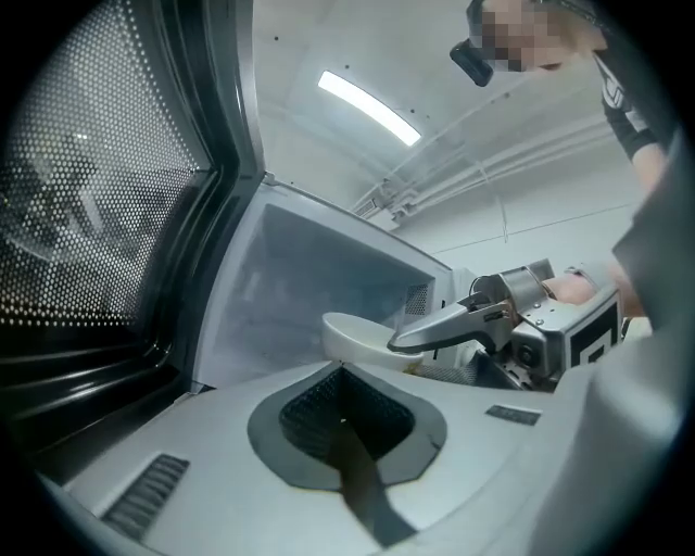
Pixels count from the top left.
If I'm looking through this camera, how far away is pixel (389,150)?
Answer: 213 centimeters
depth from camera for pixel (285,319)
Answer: 41 centimeters
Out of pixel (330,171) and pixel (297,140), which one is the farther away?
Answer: pixel (330,171)
